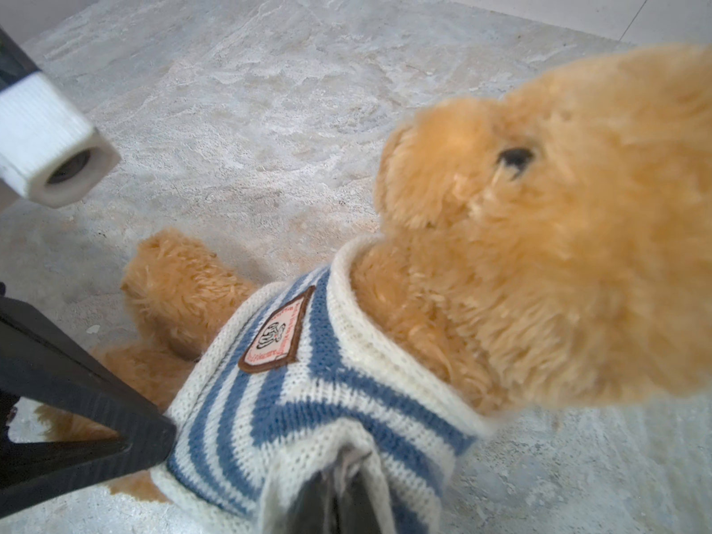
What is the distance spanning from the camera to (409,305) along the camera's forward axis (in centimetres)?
9.5

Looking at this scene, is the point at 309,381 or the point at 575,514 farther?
the point at 575,514

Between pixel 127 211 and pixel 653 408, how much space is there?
41.9 cm

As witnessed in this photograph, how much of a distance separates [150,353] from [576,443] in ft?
0.831

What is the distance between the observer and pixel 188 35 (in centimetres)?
41.1

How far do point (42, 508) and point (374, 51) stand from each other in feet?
1.648

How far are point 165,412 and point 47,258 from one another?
22.4 cm

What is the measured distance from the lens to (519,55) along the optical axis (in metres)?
0.402

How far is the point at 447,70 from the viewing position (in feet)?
1.255

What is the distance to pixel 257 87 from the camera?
357 millimetres

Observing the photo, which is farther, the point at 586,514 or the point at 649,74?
the point at 586,514

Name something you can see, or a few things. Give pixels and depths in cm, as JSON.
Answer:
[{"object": "teddy bear", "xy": [562, 240], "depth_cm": 7.5}]

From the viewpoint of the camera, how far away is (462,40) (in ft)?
1.368

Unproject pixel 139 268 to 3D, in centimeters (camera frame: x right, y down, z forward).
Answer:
(-12.2, 0.1, 15.8)

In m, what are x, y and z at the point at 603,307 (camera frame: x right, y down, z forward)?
(0.056, 0.009, 0.074)

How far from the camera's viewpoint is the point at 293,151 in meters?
0.305

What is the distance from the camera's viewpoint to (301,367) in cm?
9.2

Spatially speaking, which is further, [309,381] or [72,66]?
[72,66]
